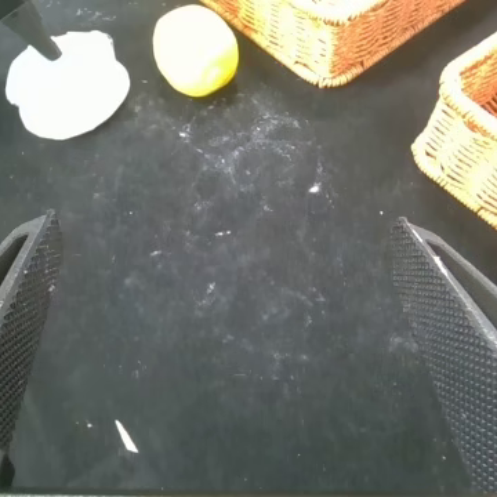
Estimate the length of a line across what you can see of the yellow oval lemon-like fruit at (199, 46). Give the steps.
Real size ≈ 6.5 cm
Edge pixels: (158, 68), (231, 31)
Size in pixels = √((231 - 158)² + (68 - 31)²) = 82 px
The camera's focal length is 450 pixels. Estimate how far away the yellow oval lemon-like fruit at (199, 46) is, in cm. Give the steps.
Depth = focal length × real size / size in pixels = 450 × 6.5 / 82 = 35.7 cm
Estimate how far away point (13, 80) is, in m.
0.416
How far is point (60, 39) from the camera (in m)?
0.431
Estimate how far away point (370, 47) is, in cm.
35.7
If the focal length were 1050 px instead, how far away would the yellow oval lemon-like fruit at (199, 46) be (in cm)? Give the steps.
Depth = focal length × real size / size in pixels = 1050 × 6.5 / 82 = 83.2 cm
